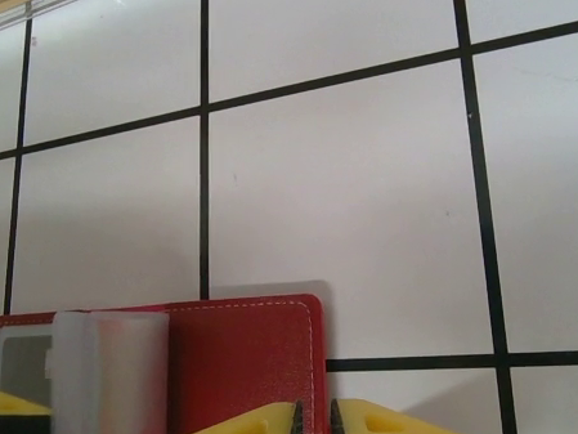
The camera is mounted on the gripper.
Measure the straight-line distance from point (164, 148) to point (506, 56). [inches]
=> approx 5.1 in
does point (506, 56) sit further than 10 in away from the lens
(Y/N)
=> N.
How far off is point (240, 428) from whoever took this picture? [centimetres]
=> 7.7 cm or so.
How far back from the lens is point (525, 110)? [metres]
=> Maybe 0.157 m.
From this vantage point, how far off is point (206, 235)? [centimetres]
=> Roughly 19.1 cm from the viewpoint.
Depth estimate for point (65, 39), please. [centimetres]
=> That's 24.4 cm.
